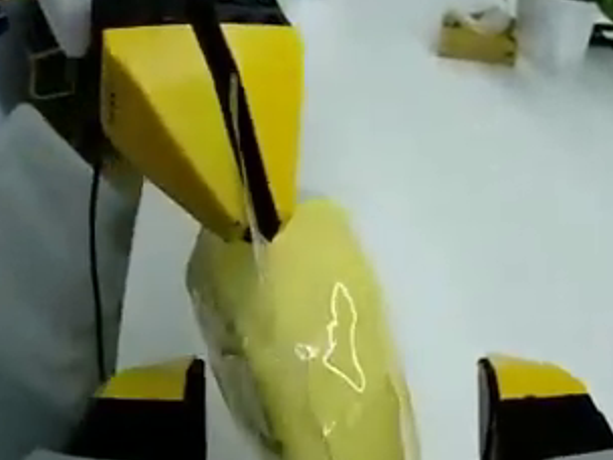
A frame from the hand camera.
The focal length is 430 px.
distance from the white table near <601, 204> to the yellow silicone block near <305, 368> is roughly 43 cm
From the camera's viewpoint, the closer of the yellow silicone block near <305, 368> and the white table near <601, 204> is the yellow silicone block.
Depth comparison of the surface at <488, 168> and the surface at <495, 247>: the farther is the surface at <488, 168>.
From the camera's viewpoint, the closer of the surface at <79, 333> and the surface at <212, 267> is the surface at <212, 267>.
